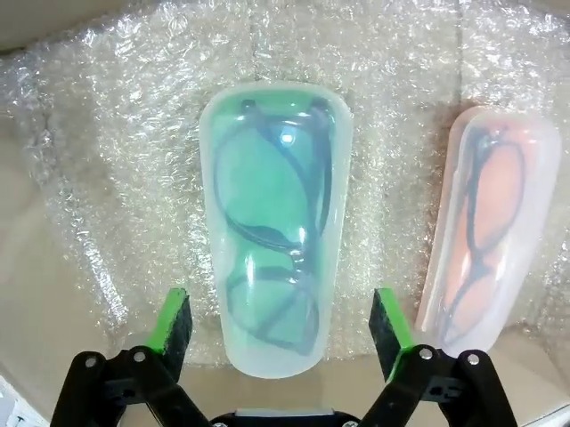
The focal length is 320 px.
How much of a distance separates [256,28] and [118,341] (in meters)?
0.220

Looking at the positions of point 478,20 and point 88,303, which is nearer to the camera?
point 478,20

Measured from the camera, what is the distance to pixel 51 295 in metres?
0.143

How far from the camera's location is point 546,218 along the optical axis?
159mm

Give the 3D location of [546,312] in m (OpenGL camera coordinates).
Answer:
(0.213, -0.076, -0.193)

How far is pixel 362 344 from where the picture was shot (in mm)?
215

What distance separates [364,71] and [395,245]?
3.76 inches

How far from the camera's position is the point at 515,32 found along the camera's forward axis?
0.112m

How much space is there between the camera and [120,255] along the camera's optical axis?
6.95 inches

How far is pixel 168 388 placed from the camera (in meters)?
0.080

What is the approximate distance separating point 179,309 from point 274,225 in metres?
0.054

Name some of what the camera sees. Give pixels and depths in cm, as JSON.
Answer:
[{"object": "mint green case", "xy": [272, 231], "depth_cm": 14.3}, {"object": "pink case", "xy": [489, 227], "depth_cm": 14.4}]

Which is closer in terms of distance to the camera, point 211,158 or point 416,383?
point 416,383

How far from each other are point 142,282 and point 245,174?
109mm

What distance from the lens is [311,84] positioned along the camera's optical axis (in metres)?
0.133

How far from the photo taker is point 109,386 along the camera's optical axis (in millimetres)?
81

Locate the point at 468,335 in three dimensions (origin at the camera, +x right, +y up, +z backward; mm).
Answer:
(122, -77, -180)

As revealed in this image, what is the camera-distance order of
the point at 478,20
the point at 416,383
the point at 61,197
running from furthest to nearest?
the point at 61,197, the point at 478,20, the point at 416,383
